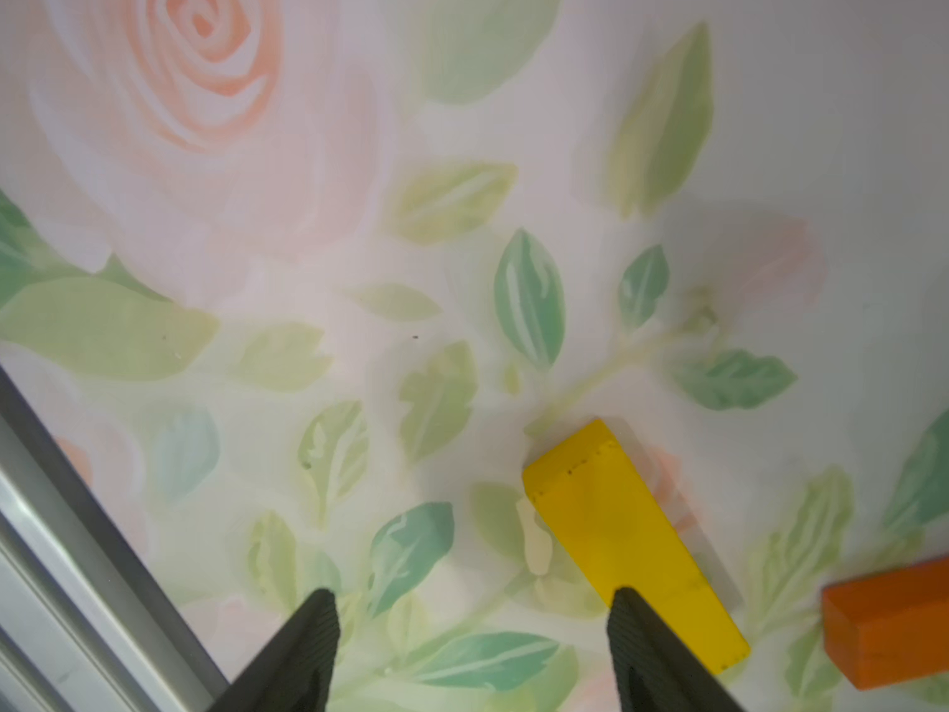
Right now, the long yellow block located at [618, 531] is 2.2 inches from the gripper tips.
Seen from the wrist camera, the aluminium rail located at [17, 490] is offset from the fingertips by 5.8 inches to the left.
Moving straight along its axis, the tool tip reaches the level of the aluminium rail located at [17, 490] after 1.5 inches.
